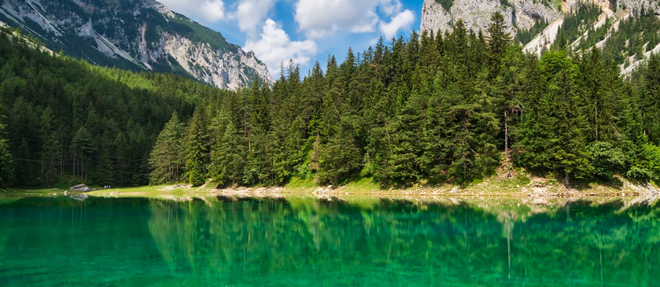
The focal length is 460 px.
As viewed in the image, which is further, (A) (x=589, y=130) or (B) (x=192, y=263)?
(A) (x=589, y=130)

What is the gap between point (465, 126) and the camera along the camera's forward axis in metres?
54.2

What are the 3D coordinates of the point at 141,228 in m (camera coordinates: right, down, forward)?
(-11.62, 5.30, 30.75)

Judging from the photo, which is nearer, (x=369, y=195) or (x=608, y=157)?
(x=608, y=157)

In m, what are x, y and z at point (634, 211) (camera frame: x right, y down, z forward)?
(23.53, 5.29, 33.44)

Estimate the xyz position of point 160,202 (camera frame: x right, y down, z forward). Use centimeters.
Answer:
(-1973, 693, 5773)

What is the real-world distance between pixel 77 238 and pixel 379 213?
20.0 m

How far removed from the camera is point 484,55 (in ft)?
223

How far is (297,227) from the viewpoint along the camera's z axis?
29.3 metres

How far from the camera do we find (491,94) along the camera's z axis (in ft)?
184

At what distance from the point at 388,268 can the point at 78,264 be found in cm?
1169

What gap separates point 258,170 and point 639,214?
5745 cm

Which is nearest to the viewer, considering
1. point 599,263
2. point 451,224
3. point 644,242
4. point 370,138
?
point 599,263

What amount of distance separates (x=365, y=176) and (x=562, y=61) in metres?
31.8

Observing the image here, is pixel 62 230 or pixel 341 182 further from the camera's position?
pixel 341 182

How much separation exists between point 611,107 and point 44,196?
264ft

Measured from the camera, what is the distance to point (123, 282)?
50.1 feet

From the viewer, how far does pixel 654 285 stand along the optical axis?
12.6 m

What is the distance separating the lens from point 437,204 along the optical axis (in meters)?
43.5

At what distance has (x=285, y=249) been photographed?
21.3 meters

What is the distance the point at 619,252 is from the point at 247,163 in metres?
67.6

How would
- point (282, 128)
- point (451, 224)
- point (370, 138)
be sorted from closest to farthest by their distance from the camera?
point (451, 224) < point (370, 138) < point (282, 128)

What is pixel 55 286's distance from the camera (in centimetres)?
1484
